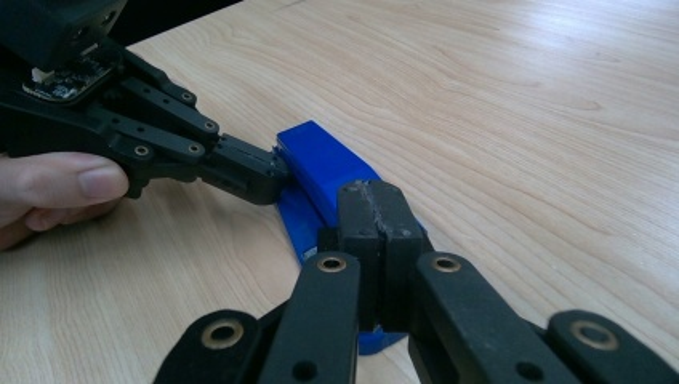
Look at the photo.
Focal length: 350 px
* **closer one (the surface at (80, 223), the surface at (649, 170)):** The surface at (649, 170)
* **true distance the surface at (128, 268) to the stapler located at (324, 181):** 122mm
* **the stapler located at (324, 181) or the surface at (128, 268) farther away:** The surface at (128, 268)
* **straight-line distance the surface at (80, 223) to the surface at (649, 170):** 332mm
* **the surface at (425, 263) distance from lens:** 72mm
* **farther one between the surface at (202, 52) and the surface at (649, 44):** The surface at (202, 52)
